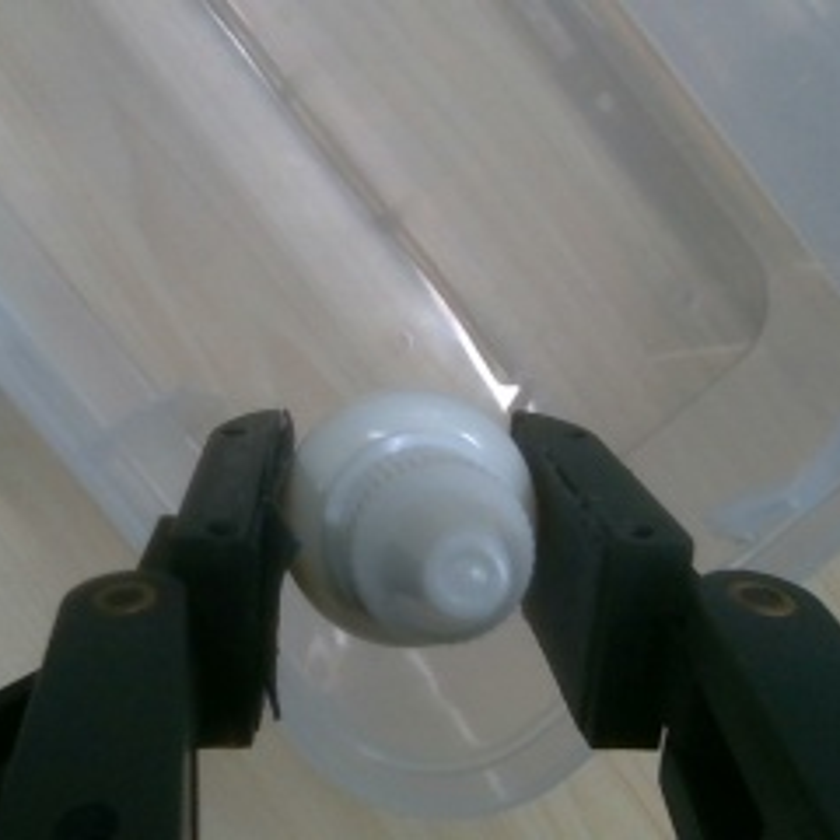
> If the box located at (677,222) were nudged toward the picture's centre line, which way would it travel, right or left?
left
> The box located at (677,222) gets reached by a sideways scan starting at the image centre if the scan goes which way, right or left?
right
